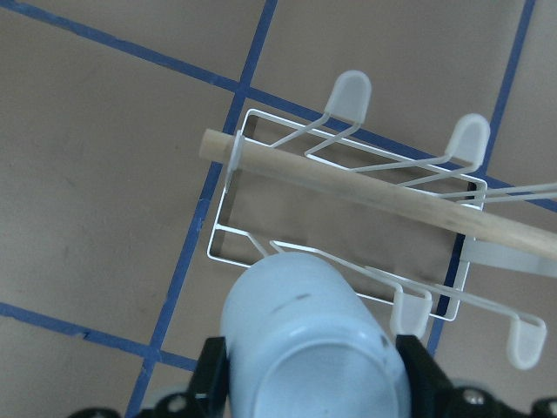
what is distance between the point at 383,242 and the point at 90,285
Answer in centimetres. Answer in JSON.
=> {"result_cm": 25.3}
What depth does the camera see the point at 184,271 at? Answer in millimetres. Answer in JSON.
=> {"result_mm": 342}
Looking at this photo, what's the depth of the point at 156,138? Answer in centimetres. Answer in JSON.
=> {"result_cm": 34.3}
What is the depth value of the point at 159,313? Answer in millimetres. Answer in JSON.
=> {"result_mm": 339}
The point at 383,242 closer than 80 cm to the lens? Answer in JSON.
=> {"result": true}
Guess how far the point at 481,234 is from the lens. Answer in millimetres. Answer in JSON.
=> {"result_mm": 195}
